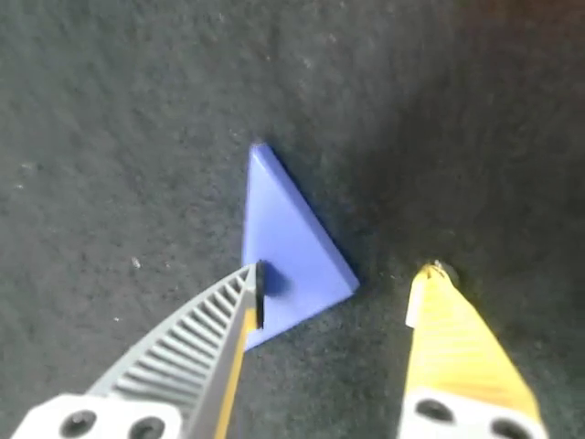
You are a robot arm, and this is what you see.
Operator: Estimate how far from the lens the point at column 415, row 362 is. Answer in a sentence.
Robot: Its depth is about 8.7 cm.
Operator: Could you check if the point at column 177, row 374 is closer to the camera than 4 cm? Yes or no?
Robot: no
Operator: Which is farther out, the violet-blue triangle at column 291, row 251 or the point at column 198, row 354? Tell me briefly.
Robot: Farther: the violet-blue triangle at column 291, row 251
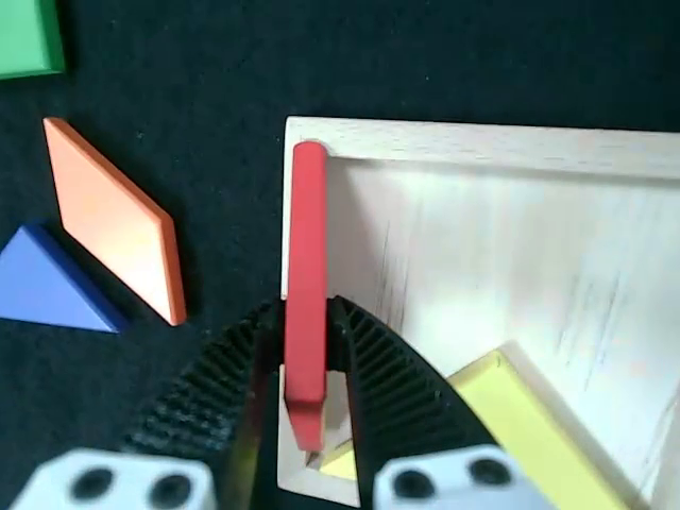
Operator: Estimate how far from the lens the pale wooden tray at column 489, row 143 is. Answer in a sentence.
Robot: Its depth is about 12.5 cm.
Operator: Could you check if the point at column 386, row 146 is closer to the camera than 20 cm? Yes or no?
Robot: yes
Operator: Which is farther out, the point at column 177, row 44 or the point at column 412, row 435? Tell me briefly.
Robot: Farther: the point at column 177, row 44
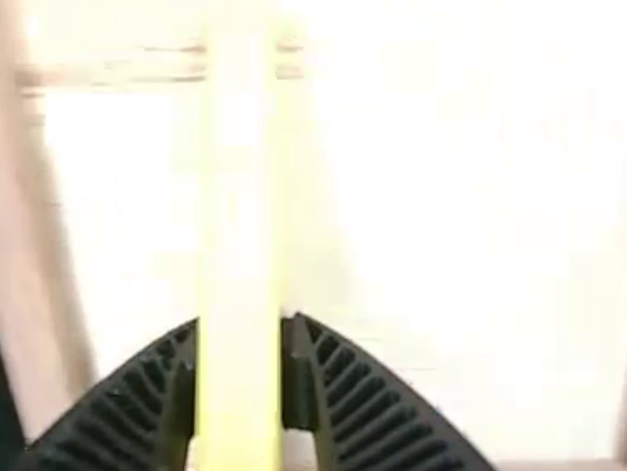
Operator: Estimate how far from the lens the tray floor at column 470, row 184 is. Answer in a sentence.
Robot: Its depth is about 12.2 cm.
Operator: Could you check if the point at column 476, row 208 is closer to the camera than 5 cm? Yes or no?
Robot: no
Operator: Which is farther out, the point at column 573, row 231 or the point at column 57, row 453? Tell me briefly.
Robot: Farther: the point at column 573, row 231
